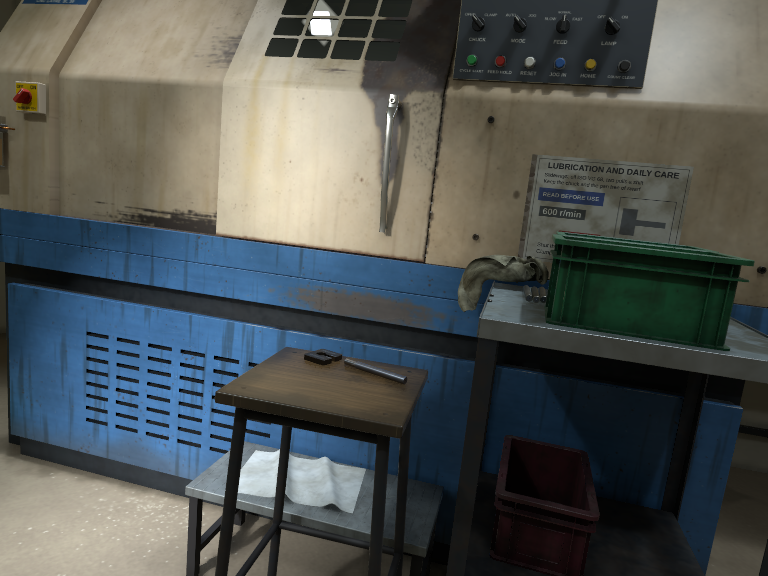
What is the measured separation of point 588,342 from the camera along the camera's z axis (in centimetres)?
83.8

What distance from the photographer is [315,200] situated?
146.2cm

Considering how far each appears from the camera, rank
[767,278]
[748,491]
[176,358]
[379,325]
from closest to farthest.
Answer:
[767,278], [379,325], [176,358], [748,491]

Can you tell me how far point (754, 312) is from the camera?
4.017 ft

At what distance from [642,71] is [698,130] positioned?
0.187 meters

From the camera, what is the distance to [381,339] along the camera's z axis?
4.997 ft

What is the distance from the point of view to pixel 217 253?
1553 mm

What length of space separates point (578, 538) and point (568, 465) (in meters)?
0.264

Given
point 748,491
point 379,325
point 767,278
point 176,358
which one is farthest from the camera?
point 748,491

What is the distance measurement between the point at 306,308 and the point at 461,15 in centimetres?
86.6

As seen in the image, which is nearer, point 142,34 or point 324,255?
point 324,255

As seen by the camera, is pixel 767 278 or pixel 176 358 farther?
pixel 176 358

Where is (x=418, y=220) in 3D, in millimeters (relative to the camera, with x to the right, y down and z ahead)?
(91, -179, 1398)

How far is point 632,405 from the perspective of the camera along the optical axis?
51.43 inches

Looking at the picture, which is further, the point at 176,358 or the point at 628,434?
the point at 176,358

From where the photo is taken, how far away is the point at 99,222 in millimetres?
1641

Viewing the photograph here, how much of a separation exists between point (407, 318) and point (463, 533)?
0.615m

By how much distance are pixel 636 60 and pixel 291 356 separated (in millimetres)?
1038

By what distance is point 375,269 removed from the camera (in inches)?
56.65

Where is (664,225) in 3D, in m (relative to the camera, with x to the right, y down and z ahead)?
(0.665, -0.148, 1.252)

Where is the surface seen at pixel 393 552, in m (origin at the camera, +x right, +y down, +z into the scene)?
(0.021, 0.579, 1.156)

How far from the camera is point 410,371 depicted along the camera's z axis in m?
1.078

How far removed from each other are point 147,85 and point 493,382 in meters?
1.322
